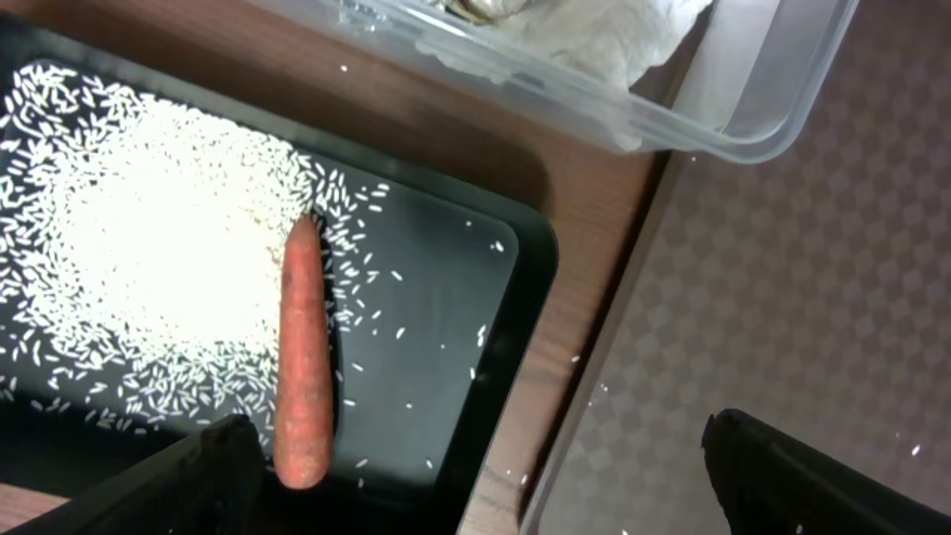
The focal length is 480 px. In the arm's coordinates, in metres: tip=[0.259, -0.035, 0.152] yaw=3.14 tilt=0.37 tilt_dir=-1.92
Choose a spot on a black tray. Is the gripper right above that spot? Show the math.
Black tray: pixel (470, 284)
Spot straight below the gripper: (436, 300)
Offset right in the picture ≈ 0.018 m
Offset up in the picture ≈ 0.008 m
Picture right, in the arm's axes = (cos(yaw), sin(yaw)) = (cos(3.14), sin(3.14)) = (-1.000, 0.002)
Picture up, in the arm's axes = (-sin(yaw), cos(yaw)) = (-0.002, -1.000)
Move = offset right × picture right + offset up × picture up = 0.018 × (-1.000, 0.002) + 0.008 × (-0.002, -1.000) = (-0.018, -0.008) m
New position = tip + move = (0.259, -0.035) + (-0.018, -0.008) = (0.241, -0.043) m
Length of the move = √((-0.018)² + (-0.008)²) = 0.01970 m
Lined up (within 0.02 m)? 0.01970 < 0.02, so yes
